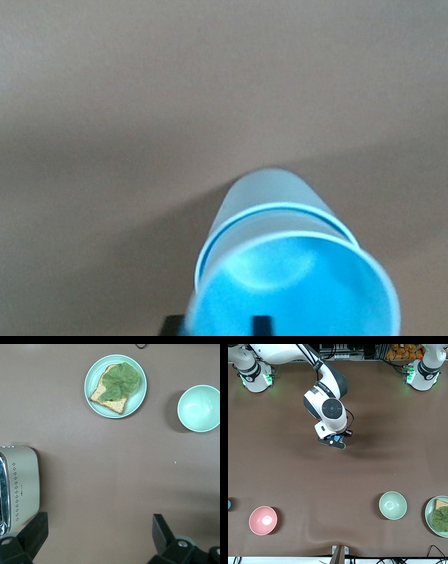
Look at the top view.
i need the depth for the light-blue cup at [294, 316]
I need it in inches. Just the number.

8.7

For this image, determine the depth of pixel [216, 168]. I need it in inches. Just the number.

10.4

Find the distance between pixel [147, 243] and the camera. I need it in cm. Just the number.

27.9

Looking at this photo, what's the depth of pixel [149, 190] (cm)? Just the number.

26.9

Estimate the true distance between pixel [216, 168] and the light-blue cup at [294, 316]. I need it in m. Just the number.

0.093

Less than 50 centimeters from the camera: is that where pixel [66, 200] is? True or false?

true

